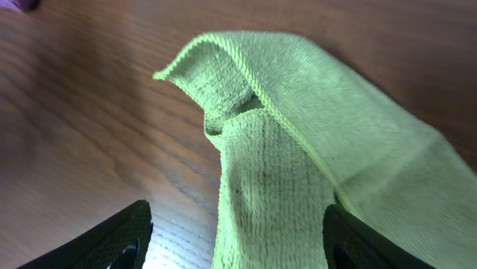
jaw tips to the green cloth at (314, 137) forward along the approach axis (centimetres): 5
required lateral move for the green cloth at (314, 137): right
